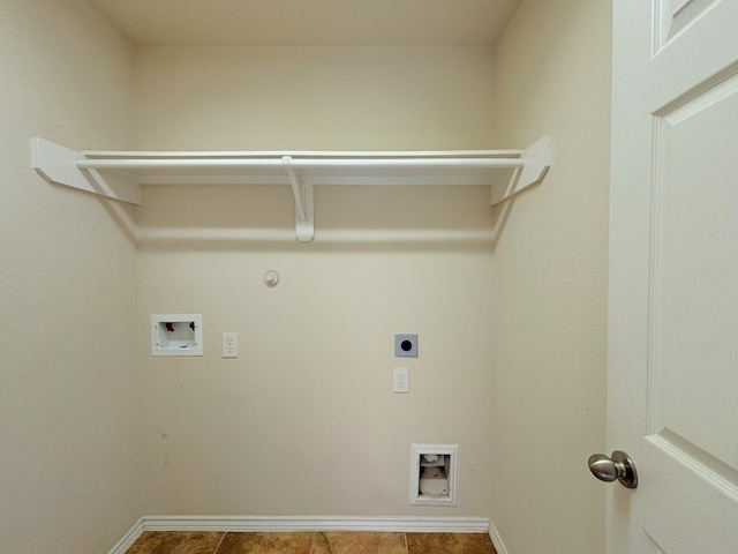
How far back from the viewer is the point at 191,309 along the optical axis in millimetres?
1574

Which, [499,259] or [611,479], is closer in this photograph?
[611,479]

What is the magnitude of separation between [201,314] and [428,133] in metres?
1.47

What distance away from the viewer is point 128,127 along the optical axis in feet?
4.88

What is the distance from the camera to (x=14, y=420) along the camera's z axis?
1.02m

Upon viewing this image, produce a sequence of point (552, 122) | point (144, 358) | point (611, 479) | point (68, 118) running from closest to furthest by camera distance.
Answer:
point (611, 479)
point (552, 122)
point (68, 118)
point (144, 358)

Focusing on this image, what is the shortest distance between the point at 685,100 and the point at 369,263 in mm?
1208

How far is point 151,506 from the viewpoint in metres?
1.59

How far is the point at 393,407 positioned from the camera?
159 cm

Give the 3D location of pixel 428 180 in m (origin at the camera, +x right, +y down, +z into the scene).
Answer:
(0.29, -0.48, 1.52)

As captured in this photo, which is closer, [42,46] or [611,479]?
[611,479]

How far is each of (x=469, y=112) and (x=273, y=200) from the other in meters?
1.07

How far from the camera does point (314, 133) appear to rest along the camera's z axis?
151cm

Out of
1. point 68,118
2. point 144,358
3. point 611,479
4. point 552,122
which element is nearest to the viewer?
point 611,479

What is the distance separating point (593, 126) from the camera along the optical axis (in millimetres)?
822

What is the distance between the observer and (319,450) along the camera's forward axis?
5.23 ft

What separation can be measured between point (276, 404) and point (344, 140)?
138 cm

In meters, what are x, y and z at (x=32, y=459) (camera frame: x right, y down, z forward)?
(-1.17, 0.64, 1.07)

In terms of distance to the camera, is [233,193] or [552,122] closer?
[552,122]

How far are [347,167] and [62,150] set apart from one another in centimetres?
108

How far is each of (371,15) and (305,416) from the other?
1887mm

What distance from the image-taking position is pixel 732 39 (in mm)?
419

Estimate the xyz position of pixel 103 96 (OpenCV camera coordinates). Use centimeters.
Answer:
(-117, -79, 134)
